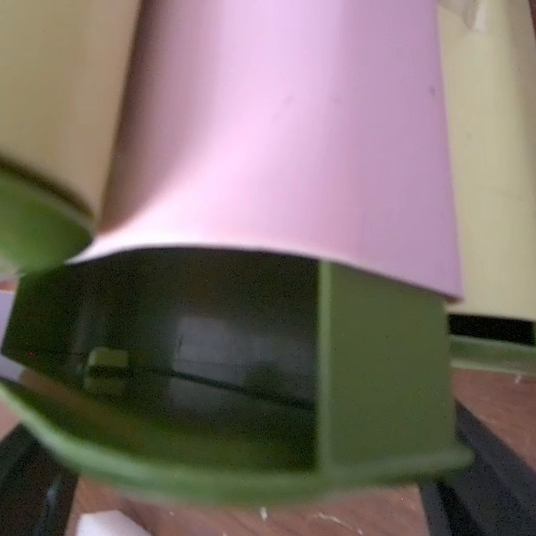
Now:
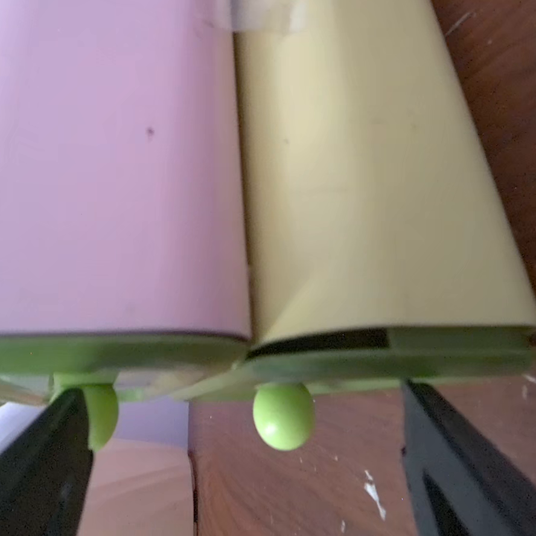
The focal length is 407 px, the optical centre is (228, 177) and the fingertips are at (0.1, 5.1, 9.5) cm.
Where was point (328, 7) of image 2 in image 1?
[504, 20]
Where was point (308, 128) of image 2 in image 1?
[493, 131]
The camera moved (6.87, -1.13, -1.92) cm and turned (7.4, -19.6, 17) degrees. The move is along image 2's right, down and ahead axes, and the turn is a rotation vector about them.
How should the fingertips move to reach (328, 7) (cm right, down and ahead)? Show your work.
Same point in image 1: (504, 20)
Lens distortion: small
Corrected for the turn = (504, 20) rotated by (-7.4, 19.6, -17) degrees = (669, -80)
Disparity in x = 669 - 328 = 341 px
Pixels from centre = 669 - 228 = 441 px
Depth = (focal length · move right - pixels from centre · move ahead) / disparity = (407 · 6.87 - 441 · (-1.92)) / 341 = (2796.09 - (-846.72)) / 341 = 3642.81 / 341 = 10.7 cm
Right of the camera ≈ 2.6 cm
Down from the camera ≈ -4.2 cm
Offset = (right, down, depth) - fingertips = (2.6, -4.2, 10.7) - (0.1, 5.1, 9.5) = (2.5, -9.3, 1.2) cm
Between the fingers? no
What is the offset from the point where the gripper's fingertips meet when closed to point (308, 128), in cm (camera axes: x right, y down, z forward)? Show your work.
Same point in image 1: (493, 131)
Lens distortion: small
Corrected for the turn = (493, 131) rotated by (-7.4, 19.6, -17) degrees = (718, 51)
Disparity in x = 718 - 308 = 410 px
Pixels from centre = 718 - 228 = 490 px
Depth = (focal length · move right - pixels from centre · move ahead) / disparity = (407 · 6.87 - 490 · (-1.92)) / 410 = (2796.09 - (-940.8)) / 410 = 3736.89 / 410 = 9.1 cm
Right of the camera = (x - centre x) · depth / focal length = (308 - 228) · 9.1 / 407 = 1.8 cm
Down from the camera = (y - centre y) · depth / focal length = (128 - 177) · 9.1 / 407 = -1.1 cm
Offset = (right, down, depth) - fingertips = (1.8, -1.1, 9.1) - (0.1, 5.1, 9.5) = (1.7, -6.2, -0.4) cm
Between the fingers? no
